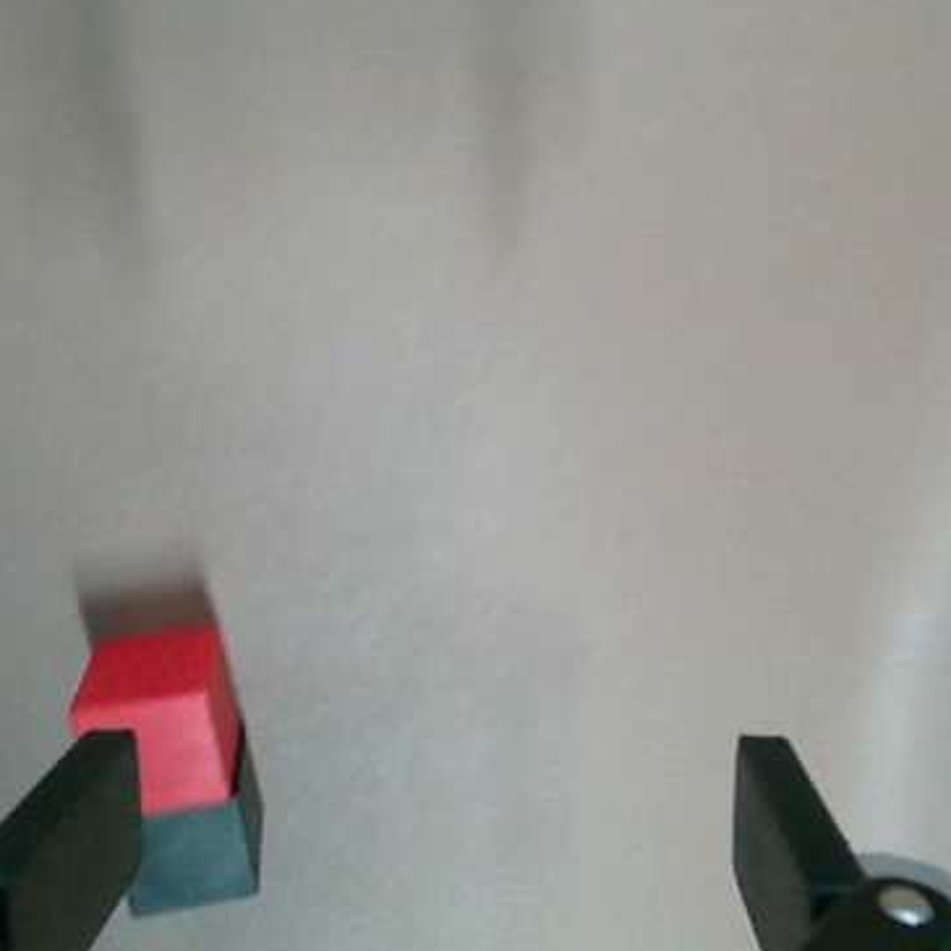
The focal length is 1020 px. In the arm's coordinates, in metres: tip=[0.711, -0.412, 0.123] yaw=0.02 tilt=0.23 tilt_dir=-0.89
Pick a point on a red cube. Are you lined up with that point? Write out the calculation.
Red cube: at (163, 685)
Going straight down, the gripper lands at: (402, 528)
Offset right in the picture ≈ -0.063 m
Offset up in the picture ≈ -0.026 m
Picture right, in the arm's axes = (cos(yaw), sin(yaw)) = (cos(0.02), sin(0.02)) = (1.000, 0.020)
Picture up, in the arm's axes = (-sin(yaw), cos(yaw)) = (-0.020, 1.000)
Move = offset right × picture right + offset up × picture up = -0.063 × (1.000, 0.020) + (-0.026) × (-0.020, 1.000) = (-0.062, -0.027) m
New position = tip + move = (0.711, -0.412) + (-0.062, -0.027) = (0.649, -0.439) m
Distance to move = √((-0.062)² + (-0.027)²) = 0.068 m
Lined up (within 0.02 m)? 0.068 ≥ 0.02, so no
